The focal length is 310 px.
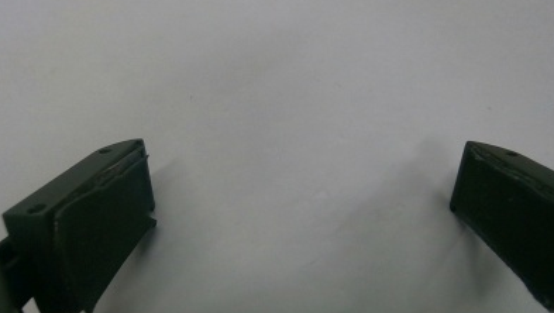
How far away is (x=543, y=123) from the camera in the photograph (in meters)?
0.114

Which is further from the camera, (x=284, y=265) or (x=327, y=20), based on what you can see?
(x=327, y=20)

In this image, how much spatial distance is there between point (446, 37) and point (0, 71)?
0.590 feet

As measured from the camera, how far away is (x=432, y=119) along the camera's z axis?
0.113 metres

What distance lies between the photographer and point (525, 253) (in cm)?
6.6

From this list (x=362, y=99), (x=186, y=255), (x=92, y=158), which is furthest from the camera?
(x=362, y=99)

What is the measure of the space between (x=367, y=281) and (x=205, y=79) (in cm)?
9.0

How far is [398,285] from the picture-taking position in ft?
0.298

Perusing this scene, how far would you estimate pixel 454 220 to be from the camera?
99 millimetres

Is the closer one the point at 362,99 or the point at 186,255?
the point at 186,255

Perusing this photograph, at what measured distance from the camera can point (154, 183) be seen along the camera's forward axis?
0.102 metres

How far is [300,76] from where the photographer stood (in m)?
0.119

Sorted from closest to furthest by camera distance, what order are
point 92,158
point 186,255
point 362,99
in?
1. point 92,158
2. point 186,255
3. point 362,99

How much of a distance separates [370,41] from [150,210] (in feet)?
0.352

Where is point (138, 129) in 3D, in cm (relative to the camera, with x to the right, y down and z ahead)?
(-4.9, -1.0, 10.8)

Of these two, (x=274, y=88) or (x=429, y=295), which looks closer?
(x=429, y=295)

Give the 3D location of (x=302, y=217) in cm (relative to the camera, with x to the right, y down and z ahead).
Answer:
(0.8, 2.0, 9.8)

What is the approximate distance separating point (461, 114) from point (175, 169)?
0.351 ft

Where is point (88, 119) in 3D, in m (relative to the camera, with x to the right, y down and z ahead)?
(-0.068, -0.013, 0.109)

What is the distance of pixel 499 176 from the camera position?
7.0cm

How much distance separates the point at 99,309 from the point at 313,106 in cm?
9.4

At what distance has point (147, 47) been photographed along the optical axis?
0.403 feet

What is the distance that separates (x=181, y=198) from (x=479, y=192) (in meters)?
0.086
